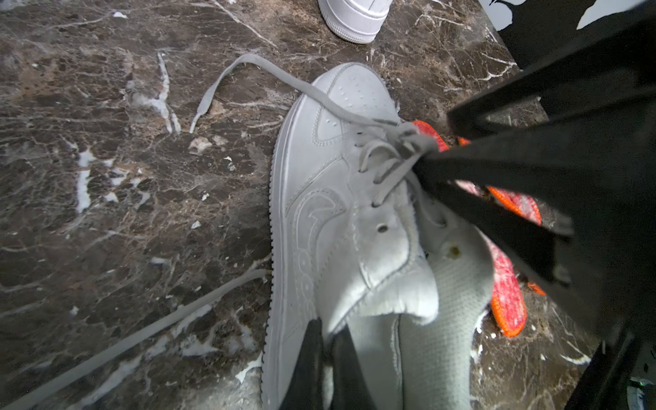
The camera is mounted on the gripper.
Test item: indicate whether the shoe at column 354, row 19 is located left or right of the gripper. Answer in a sentence. -> Measured against the claw, the shoe at column 354, row 19 lies right.
What distance along the pointing axis separates the jaws from the shoe at column 354, row 19? A rough figure will do. Answer in a sentence. -> For the fingertips to be even with the shoe at column 354, row 19, the arm must advance 252 mm.
